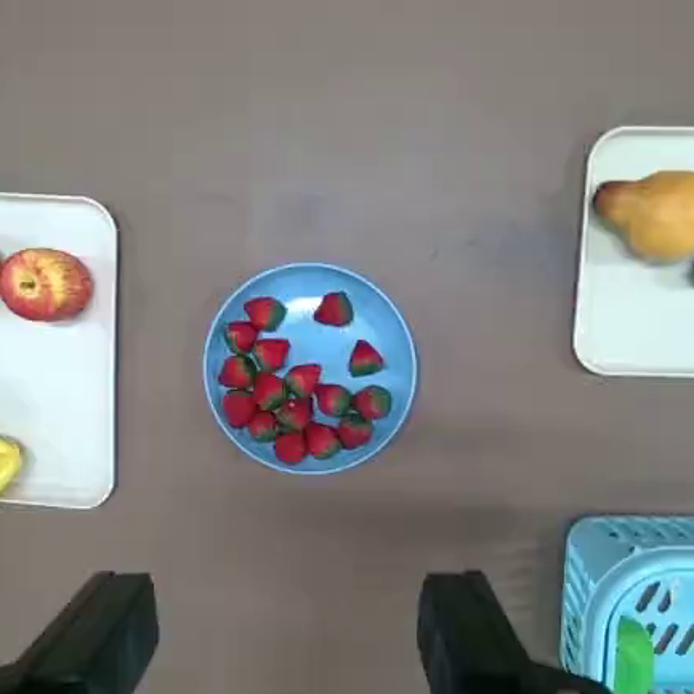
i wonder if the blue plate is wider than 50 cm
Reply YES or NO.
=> NO
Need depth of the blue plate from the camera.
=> approximately 57.3 cm
